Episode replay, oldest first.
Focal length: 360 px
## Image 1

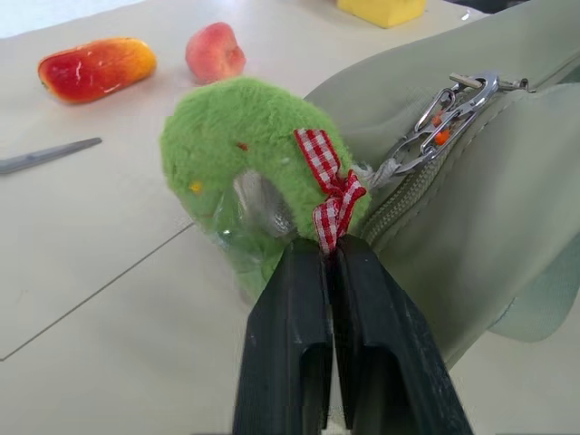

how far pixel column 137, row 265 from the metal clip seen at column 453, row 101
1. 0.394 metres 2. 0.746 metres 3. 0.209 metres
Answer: 3. 0.209 metres
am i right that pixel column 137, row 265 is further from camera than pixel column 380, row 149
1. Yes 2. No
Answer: 1. Yes
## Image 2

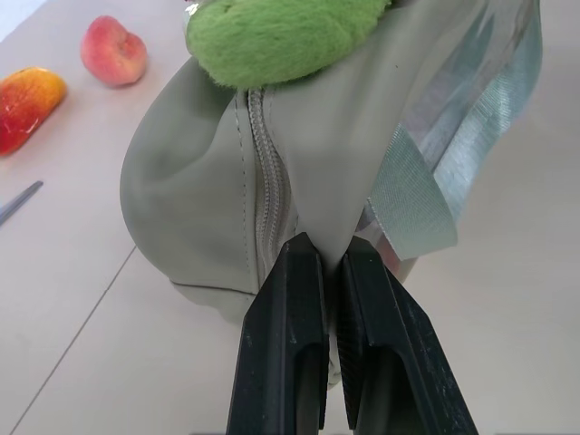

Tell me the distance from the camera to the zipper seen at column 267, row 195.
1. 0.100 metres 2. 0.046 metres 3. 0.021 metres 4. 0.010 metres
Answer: 1. 0.100 metres
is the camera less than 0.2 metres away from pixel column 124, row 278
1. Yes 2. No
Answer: 2. No
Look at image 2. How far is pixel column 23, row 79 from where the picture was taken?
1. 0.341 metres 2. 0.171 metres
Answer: 1. 0.341 metres
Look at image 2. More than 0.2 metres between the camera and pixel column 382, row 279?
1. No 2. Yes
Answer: 1. No
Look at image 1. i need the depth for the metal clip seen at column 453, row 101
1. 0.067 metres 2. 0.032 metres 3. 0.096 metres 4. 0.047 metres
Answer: 3. 0.096 metres
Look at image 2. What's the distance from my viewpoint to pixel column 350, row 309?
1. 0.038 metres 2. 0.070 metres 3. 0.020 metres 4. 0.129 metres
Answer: 2. 0.070 metres
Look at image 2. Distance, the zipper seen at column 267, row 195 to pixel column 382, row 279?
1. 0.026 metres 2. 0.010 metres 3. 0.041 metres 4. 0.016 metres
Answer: 3. 0.041 metres
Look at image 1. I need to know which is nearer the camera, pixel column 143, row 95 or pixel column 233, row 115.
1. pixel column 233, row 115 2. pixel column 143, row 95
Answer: 1. pixel column 233, row 115
